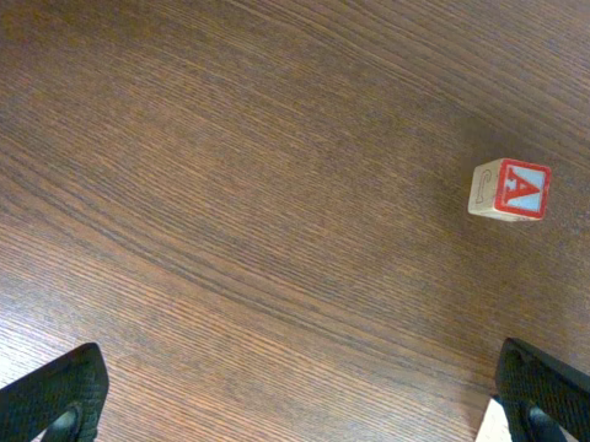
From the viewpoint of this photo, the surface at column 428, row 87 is 24.7 centimetres away.
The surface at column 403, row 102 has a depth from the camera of 24.6 centimetres.
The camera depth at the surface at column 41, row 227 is 23.3 centimetres.
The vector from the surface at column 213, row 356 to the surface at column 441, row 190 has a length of 17.1 centimetres.
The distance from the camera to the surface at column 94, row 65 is 23.8 centimetres.
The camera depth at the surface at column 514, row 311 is 24.5 centimetres.
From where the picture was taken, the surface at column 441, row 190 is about 24.5 centimetres away.
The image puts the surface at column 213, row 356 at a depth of 23.5 centimetres.
